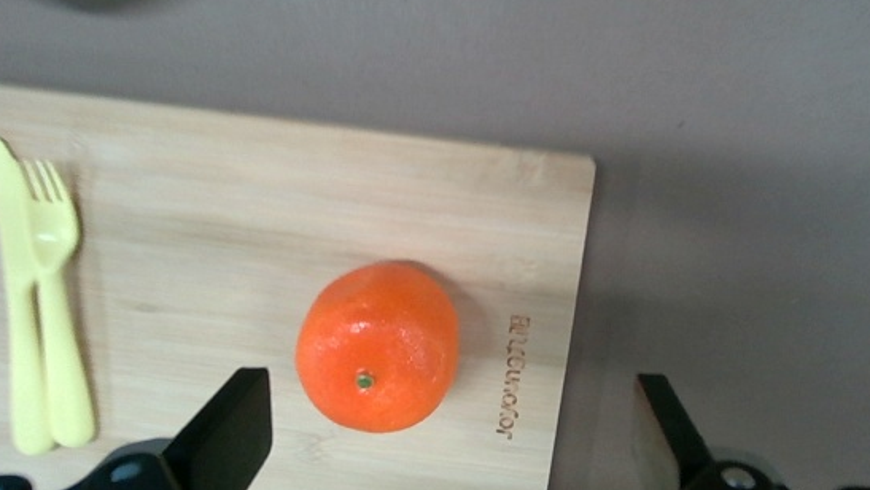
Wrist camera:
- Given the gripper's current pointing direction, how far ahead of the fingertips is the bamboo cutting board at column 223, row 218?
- Roughly 6.0 in.
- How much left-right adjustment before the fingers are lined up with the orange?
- 1.5 in left, roughly.
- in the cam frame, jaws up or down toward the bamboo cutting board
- Up, in its own frame.
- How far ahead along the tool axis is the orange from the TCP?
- About 3.9 in, forward only.
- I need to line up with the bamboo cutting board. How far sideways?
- Just about 5.0 in left.
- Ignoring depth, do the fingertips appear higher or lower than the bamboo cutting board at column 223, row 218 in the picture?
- The fingertips are lower in the picture.
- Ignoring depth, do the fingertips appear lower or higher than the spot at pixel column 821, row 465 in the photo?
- In the photo, the fingertips appear higher than the spot at pixel column 821, row 465.
